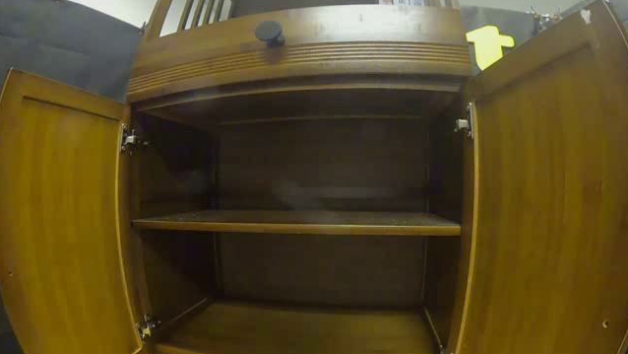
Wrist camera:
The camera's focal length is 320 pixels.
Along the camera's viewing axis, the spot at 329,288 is 73.1 cm out.
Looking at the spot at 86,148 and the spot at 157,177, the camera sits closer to the spot at 86,148.
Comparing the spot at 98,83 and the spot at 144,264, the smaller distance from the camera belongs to the spot at 144,264.
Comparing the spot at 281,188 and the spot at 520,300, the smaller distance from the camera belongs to the spot at 520,300.
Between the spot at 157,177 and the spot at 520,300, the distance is 60.5 cm.
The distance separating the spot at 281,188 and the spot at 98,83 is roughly 77.9 cm.
